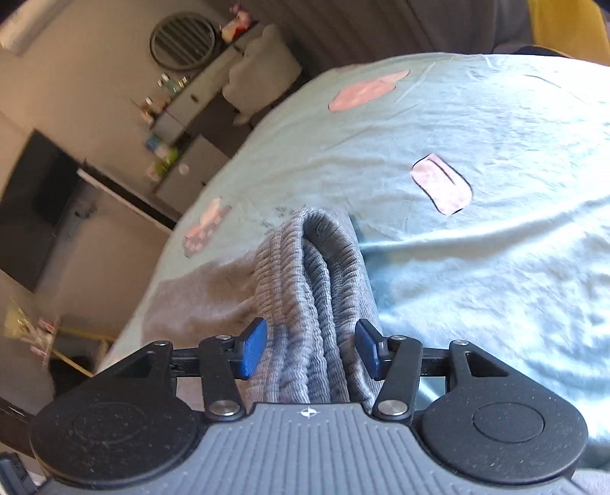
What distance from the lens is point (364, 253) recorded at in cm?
25.6

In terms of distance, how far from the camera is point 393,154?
0.292 m

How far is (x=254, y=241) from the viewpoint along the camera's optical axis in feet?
1.282

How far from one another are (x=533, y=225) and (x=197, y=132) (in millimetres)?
1656

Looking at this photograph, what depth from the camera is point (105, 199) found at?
159.3 cm

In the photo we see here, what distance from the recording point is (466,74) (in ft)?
0.965

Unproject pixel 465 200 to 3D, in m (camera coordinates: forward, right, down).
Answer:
(0.208, 0.129, -0.049)

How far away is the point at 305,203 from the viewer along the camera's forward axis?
1.170 ft

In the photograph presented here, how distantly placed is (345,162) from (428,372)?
300mm

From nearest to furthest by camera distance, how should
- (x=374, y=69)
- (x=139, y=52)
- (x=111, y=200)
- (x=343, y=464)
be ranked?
(x=343, y=464), (x=374, y=69), (x=139, y=52), (x=111, y=200)

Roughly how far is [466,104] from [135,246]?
2.158m

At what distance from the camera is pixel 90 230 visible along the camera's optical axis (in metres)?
1.607

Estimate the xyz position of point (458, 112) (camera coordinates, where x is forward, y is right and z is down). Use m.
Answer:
(0.260, 0.168, -0.165)

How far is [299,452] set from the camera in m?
0.045

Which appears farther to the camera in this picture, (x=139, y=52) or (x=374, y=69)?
(x=139, y=52)

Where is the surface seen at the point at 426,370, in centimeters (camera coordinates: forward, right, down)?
(8.8, 4.1, 3.9)

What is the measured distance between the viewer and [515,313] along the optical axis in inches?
5.63

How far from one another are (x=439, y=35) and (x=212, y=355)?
122.6cm

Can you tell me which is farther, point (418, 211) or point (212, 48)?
point (212, 48)

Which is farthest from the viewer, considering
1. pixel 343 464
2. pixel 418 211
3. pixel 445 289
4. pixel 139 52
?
pixel 139 52

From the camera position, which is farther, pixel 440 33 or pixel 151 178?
pixel 151 178

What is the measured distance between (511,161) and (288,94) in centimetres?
148.3

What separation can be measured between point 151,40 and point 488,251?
7.008 ft
